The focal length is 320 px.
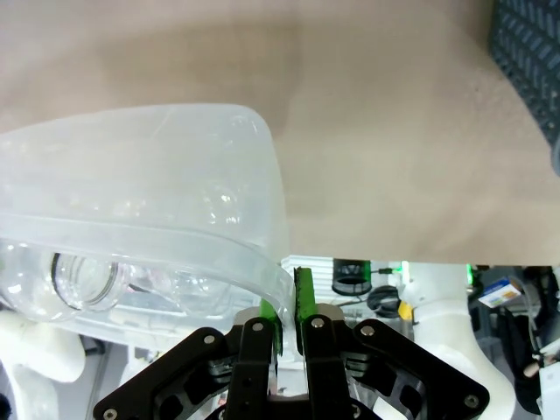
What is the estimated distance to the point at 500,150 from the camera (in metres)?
0.258

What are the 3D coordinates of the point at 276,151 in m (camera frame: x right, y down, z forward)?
(-0.003, -0.062, 0.302)

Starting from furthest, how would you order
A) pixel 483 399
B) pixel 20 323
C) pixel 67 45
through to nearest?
pixel 20 323, pixel 67 45, pixel 483 399

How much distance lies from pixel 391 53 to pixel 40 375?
32.71 inches

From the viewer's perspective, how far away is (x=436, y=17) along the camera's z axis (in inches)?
7.10

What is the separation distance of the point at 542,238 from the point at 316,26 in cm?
41.8

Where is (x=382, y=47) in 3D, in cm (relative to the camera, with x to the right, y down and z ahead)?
(7.7, -12.7, 20.8)

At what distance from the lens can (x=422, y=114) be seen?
24.8cm

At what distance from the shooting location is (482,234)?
359mm

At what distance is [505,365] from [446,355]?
7.802ft

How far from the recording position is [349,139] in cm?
28.1

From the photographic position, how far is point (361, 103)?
0.250 metres

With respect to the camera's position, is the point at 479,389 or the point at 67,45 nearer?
the point at 479,389

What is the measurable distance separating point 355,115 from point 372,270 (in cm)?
43.1

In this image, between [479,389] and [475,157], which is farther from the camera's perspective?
[475,157]

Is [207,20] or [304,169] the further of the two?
[304,169]

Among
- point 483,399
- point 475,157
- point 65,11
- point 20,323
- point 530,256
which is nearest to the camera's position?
point 483,399

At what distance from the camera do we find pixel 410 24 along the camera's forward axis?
18.9cm

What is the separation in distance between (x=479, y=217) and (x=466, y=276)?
0.245 m

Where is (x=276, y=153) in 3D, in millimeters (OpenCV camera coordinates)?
(-3, -60, 304)

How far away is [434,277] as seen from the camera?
51.7 cm

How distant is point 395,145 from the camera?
0.278 metres

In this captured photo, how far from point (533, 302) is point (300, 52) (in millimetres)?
2682
